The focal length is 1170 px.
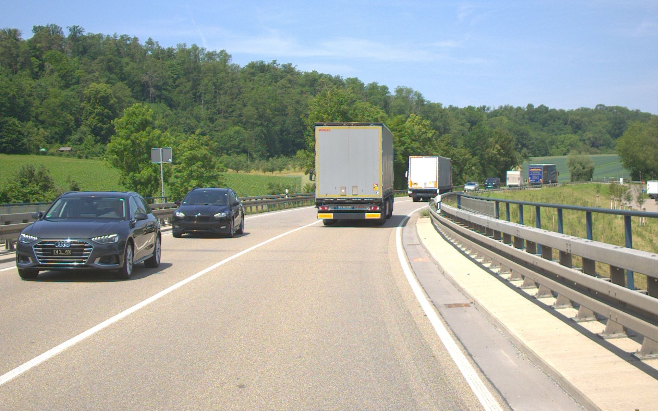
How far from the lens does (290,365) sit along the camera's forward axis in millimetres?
10121

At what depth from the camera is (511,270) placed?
18809mm

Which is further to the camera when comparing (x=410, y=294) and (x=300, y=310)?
(x=410, y=294)

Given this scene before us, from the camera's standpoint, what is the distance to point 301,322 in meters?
13.4

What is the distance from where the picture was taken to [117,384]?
30.2 ft

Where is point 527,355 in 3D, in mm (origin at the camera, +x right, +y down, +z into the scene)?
(1834, 1405, 10751)

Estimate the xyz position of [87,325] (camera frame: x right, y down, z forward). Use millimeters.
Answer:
(-2653, 1364, 13000)

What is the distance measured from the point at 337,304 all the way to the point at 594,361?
20.5ft

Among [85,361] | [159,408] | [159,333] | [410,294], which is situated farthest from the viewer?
[410,294]

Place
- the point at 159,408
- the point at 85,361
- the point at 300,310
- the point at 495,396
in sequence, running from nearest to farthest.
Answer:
the point at 159,408, the point at 495,396, the point at 85,361, the point at 300,310

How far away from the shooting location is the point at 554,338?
37.1ft

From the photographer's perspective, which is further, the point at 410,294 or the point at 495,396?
the point at 410,294

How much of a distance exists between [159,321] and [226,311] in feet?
4.15

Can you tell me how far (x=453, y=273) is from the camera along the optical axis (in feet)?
68.2

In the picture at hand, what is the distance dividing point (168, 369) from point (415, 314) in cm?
516

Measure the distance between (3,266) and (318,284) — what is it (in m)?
6.94

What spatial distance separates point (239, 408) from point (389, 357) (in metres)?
2.94

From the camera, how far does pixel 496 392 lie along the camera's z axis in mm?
8990

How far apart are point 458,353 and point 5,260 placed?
1417 cm

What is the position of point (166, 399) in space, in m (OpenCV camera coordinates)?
(-1.16, 1.43, 8.51)

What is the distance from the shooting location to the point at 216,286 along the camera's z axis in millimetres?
18101

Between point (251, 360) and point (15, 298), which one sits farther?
point (15, 298)

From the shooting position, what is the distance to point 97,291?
1722cm
